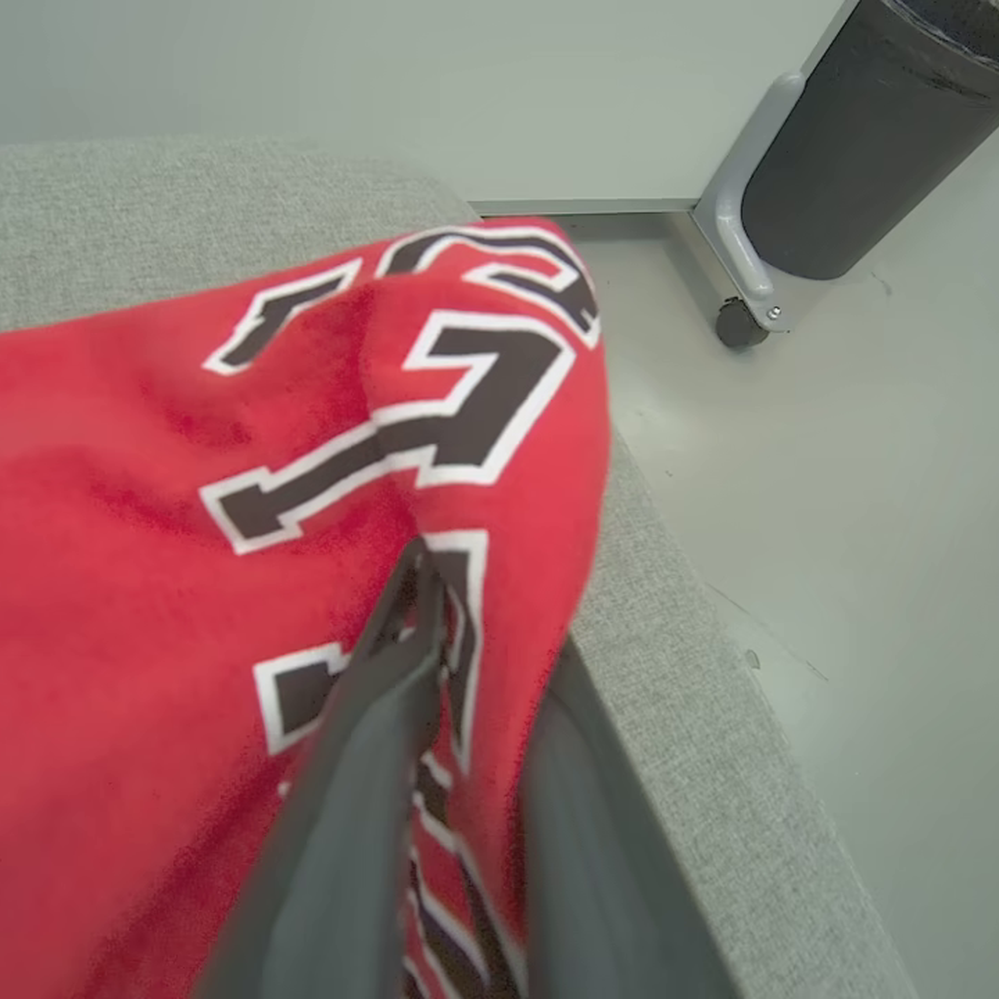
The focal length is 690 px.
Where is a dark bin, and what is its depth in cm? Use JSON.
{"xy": [930, 67], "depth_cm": 63.4}
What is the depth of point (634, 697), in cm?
19.7
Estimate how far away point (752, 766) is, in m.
0.20
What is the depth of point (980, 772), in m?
0.52
